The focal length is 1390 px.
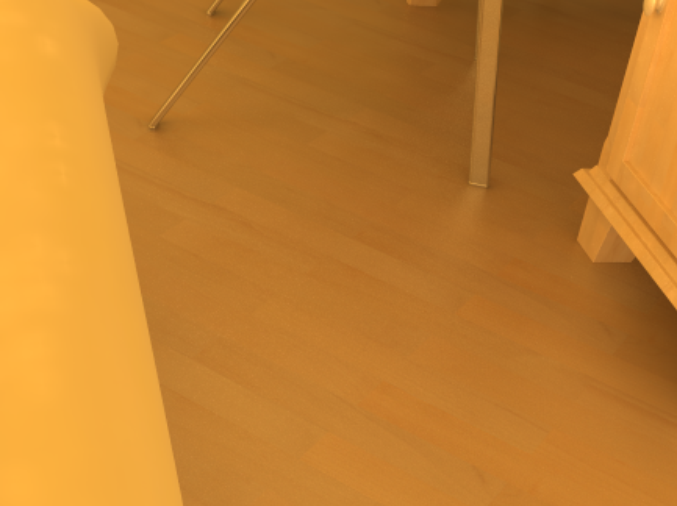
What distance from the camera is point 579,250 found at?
2.07m

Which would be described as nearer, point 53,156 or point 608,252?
point 53,156

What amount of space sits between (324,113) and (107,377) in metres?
1.40

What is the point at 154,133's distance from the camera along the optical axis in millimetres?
2175

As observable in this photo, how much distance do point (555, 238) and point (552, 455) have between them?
51 centimetres

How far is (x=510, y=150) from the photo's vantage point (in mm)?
2315

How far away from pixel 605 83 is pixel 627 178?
0.72m

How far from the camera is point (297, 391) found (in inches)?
66.2

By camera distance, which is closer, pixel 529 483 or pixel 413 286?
pixel 529 483

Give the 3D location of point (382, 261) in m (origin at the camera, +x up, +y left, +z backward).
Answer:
(-0.01, -0.06, -1.96)

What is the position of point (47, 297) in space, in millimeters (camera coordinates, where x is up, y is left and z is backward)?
(-34, 218, -1031)

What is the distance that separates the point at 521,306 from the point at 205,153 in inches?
21.9

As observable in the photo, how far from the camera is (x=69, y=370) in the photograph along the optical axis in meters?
0.96

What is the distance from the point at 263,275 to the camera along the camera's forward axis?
1882 millimetres

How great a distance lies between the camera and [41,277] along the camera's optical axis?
1.05 m

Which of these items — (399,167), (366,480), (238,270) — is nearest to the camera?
(366,480)

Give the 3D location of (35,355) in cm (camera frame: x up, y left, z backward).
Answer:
(-7, 21, -97)

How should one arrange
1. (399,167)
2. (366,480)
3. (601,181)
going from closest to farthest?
(366,480)
(601,181)
(399,167)

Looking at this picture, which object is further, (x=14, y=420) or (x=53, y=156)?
(x=53, y=156)

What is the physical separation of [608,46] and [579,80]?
210 mm

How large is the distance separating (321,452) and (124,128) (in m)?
0.78

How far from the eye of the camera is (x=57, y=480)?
2.85 feet

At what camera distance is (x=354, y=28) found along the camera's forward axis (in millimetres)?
2656
